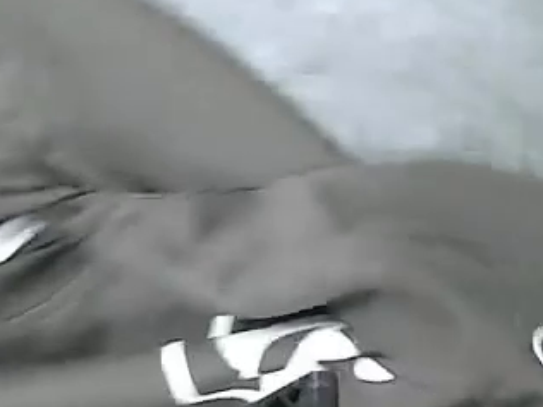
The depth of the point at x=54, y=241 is 26 cm.
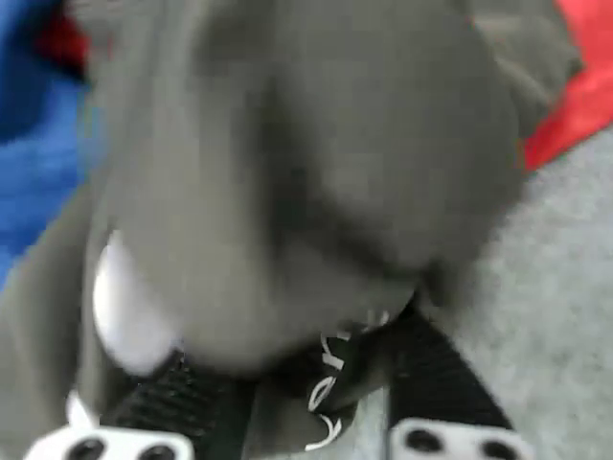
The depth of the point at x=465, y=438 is 7 cm.
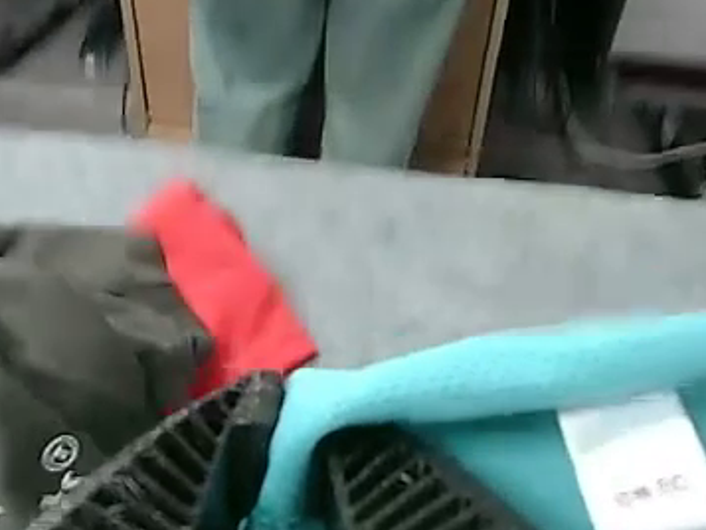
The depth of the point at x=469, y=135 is 136 cm.
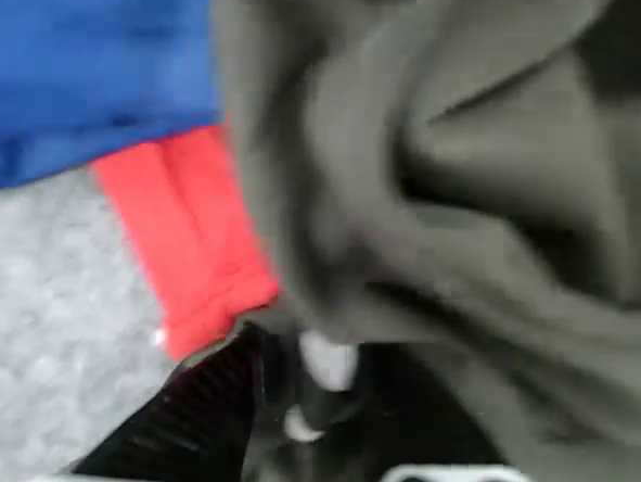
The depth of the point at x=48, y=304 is 12 cm.
